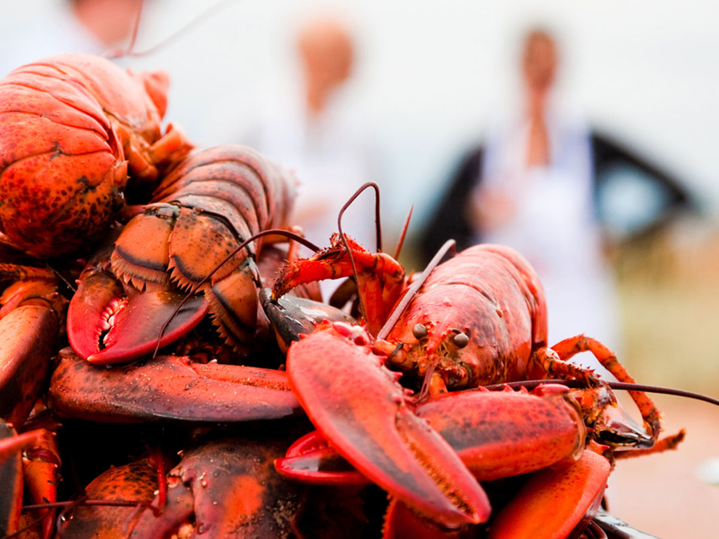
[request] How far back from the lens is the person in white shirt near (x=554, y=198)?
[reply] Around 425.6cm
